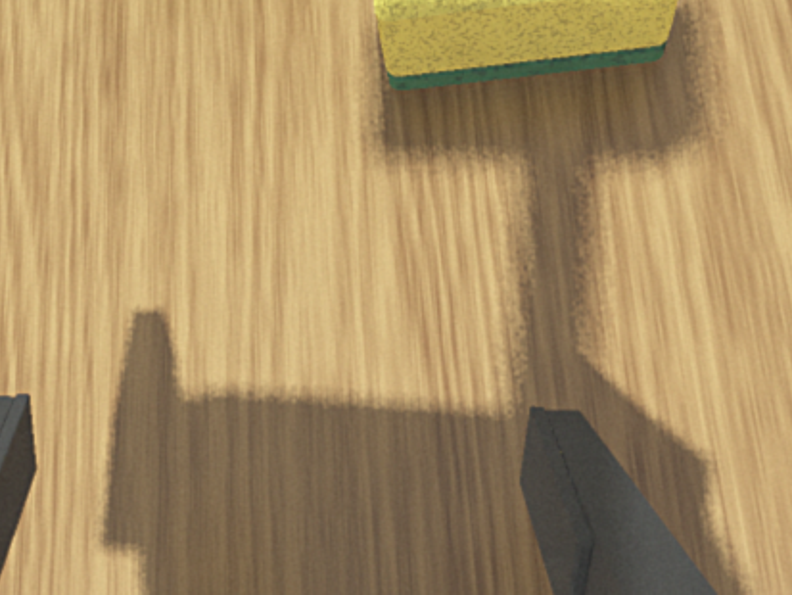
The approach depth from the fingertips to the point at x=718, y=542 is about 0.9 inches.
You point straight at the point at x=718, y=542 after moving 3.3 inches right and 1.5 inches down.
